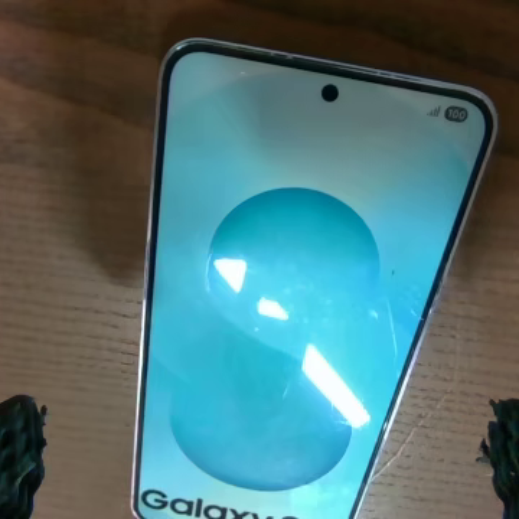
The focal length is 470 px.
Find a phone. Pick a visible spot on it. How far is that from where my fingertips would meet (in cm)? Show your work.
Where the fingertips would meet: at (258, 426), depth ≈ 9.5 cm
Phone: at (322, 153), depth ≈ 10.0 cm
Ahead = object depth - fingertip depth = 10.0 - 9.5 = 0.5 cm
Right of the fingertips ≈ 1.4 cm
Down from the fingertips ≈ -5.7 cm
Total distance = √(ahead² + right² + down²) = √(0.5² + 1.4² + (-5.7)²) = 5.9 cm
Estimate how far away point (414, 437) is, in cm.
14.0
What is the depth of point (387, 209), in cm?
10.4
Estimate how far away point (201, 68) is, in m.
0.095
